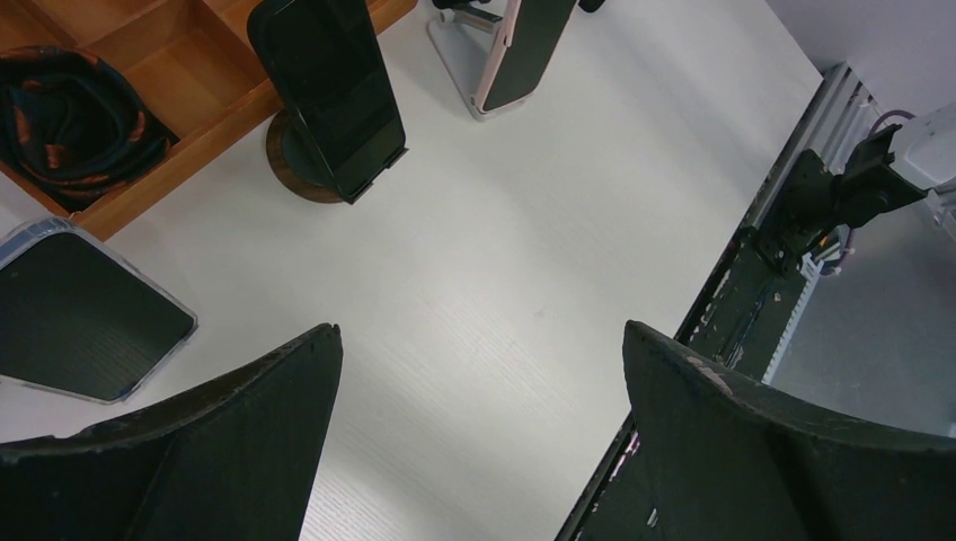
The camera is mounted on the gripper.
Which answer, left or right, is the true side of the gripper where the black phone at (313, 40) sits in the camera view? Left
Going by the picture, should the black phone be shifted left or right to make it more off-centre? Left
